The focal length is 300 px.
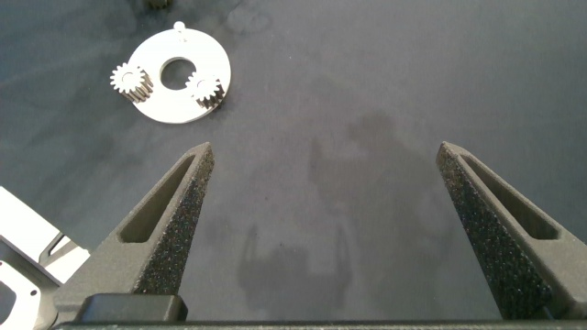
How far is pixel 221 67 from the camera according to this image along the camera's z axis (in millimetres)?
398

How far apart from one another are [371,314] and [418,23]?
0.400 m

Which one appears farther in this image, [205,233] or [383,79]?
[383,79]

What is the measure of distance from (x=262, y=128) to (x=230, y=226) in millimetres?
130

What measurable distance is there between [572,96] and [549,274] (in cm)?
48.7

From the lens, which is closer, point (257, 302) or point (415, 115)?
point (257, 302)

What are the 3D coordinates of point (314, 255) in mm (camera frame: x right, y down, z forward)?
(20, 107, 354)

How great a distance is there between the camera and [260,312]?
338mm

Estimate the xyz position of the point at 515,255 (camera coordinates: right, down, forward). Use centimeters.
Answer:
(5.7, 2.4, 7.8)

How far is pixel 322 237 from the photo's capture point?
359 millimetres

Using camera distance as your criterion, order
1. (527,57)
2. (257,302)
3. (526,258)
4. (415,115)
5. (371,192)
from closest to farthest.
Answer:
(526,258), (257,302), (371,192), (415,115), (527,57)

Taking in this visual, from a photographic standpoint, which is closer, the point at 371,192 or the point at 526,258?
the point at 526,258

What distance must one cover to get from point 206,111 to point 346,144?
18.5cm

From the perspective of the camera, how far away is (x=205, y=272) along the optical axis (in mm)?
346

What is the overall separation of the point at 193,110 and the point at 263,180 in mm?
128

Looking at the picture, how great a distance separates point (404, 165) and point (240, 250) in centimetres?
22.9

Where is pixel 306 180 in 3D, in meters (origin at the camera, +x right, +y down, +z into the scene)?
(0.012, 0.018, 0.374)

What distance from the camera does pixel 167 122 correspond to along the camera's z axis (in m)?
0.379

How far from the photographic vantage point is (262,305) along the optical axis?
1.114 feet

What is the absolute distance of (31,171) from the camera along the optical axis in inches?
14.52

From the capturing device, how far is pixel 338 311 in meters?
0.340

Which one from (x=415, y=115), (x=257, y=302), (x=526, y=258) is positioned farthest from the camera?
(x=415, y=115)

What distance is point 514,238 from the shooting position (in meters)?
0.078
